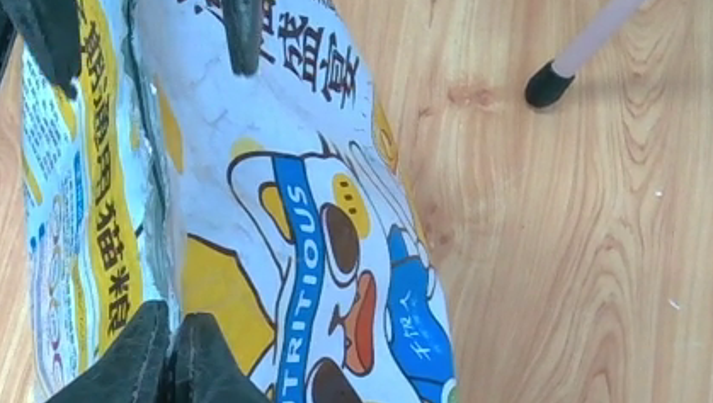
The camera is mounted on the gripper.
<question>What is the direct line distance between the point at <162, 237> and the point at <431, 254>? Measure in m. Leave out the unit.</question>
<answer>0.291</answer>
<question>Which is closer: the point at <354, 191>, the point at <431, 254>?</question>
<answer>point at <354, 191></answer>
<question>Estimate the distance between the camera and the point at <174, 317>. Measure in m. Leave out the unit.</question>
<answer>0.145</answer>
